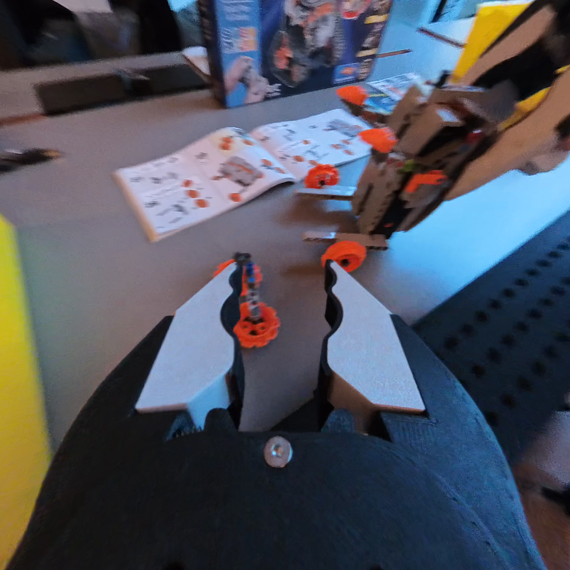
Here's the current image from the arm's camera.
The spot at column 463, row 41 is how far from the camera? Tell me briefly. Somewhere near 692 mm.
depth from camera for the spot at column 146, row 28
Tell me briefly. The spot at column 146, row 28 sits about 1783 mm away.
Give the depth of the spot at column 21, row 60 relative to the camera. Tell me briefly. About 1021 mm from the camera.
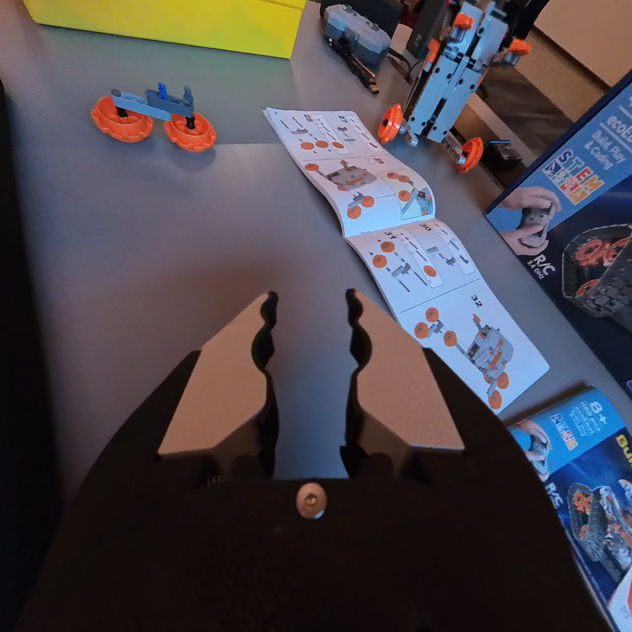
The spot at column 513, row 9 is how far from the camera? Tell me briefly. Somewhere near 1945 mm.
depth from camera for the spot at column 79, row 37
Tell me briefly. The spot at column 79, row 37 sits about 256 mm away.
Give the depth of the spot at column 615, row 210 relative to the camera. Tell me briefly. About 230 mm from the camera.
